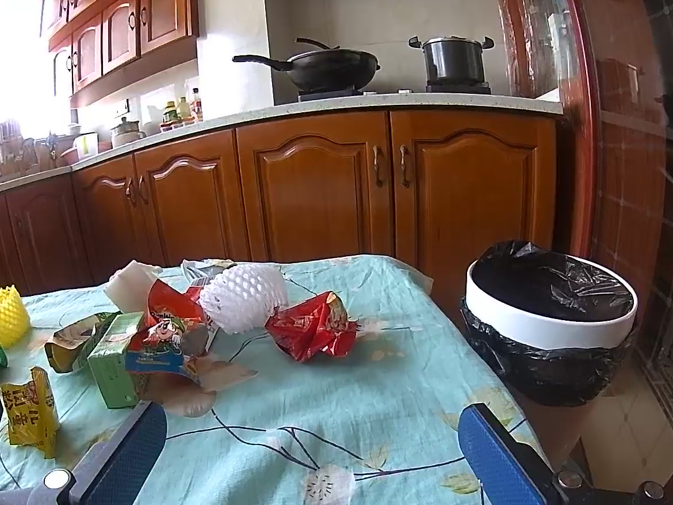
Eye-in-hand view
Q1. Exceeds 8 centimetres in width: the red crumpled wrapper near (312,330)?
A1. No

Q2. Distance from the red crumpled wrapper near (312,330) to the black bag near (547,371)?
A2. 20.8 centimetres

